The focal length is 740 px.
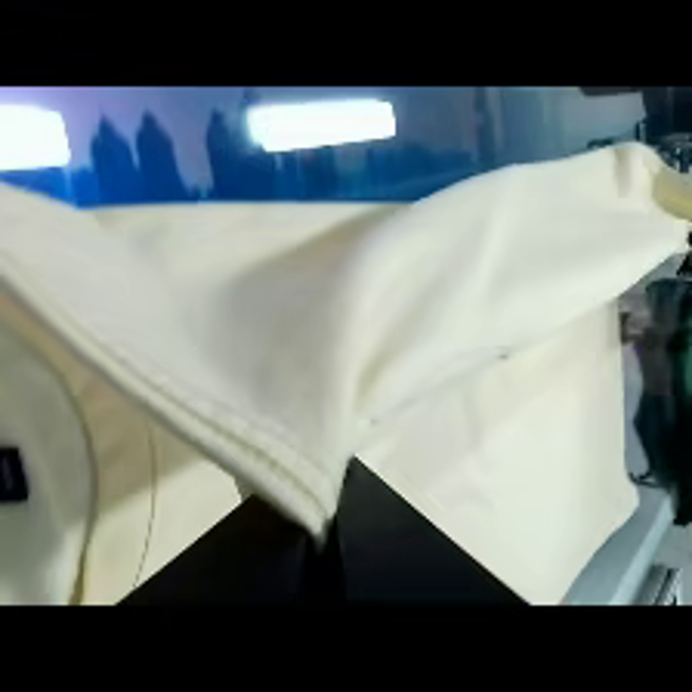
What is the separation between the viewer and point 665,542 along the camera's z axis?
37.02 inches

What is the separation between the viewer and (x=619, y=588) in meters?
0.767

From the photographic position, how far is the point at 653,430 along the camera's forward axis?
865 millimetres

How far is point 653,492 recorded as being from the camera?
0.884m

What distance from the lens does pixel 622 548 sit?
0.802m

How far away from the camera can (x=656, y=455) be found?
88.5 centimetres

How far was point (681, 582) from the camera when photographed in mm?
936

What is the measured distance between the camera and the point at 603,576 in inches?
30.05
